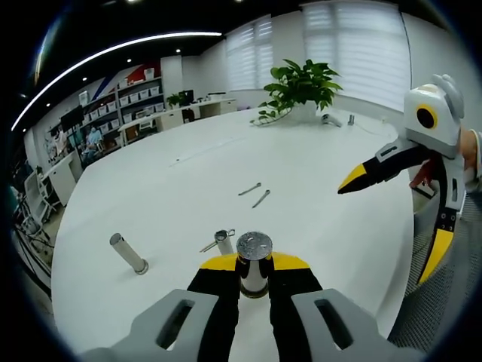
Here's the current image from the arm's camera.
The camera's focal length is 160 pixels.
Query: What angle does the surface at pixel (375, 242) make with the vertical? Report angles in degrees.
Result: 90 deg
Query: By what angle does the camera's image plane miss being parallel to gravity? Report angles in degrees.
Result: 33 deg
